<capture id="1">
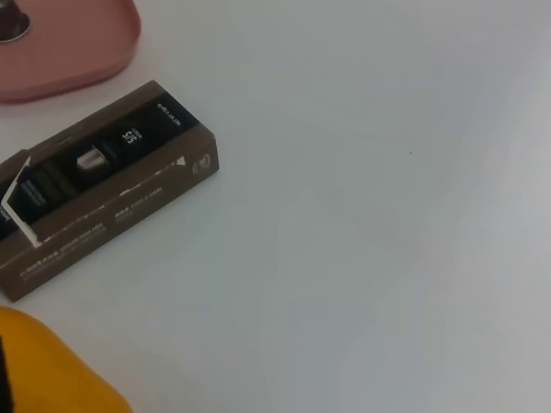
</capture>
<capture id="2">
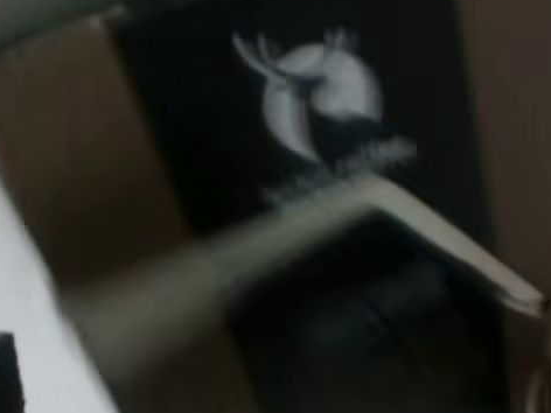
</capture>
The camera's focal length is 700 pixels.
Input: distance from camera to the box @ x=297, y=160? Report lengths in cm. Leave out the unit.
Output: 10.1
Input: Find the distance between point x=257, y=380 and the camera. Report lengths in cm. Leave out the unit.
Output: 10.9
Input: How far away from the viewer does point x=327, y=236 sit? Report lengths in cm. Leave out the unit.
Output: 10.4
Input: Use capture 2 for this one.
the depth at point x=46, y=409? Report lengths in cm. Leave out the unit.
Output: 15.9
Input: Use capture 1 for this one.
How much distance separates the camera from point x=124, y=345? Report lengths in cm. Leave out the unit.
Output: 38.5
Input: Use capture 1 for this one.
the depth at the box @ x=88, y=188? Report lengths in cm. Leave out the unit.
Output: 41.0
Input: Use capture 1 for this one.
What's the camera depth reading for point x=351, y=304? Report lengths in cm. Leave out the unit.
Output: 39.7
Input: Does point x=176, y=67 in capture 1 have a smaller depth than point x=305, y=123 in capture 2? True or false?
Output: False.
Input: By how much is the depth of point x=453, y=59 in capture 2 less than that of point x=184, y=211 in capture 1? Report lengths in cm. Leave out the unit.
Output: 33.3
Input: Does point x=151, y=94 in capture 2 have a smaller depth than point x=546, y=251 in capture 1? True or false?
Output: True.
